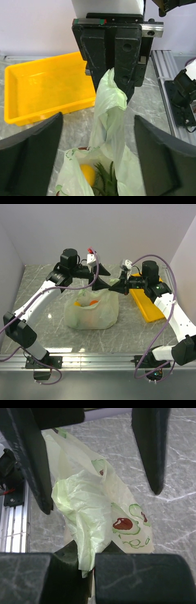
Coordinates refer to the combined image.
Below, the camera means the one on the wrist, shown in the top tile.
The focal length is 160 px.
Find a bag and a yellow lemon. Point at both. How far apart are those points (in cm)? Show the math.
Bag: pixel (111, 100), depth ≈ 15.5 cm
Yellow lemon: pixel (88, 173), depth ≈ 38.4 cm
Offset in the image plane ≈ 18.3 cm
Depth offset = 38.4 − 15.5 = 22.9 cm
Straight-line distance = √(offset in the image plane² + depth offset²) = √(18.3² + 22.9²) = 29.3 cm
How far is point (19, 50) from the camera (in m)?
0.737
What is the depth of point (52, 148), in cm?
12.3
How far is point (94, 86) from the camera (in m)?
0.169
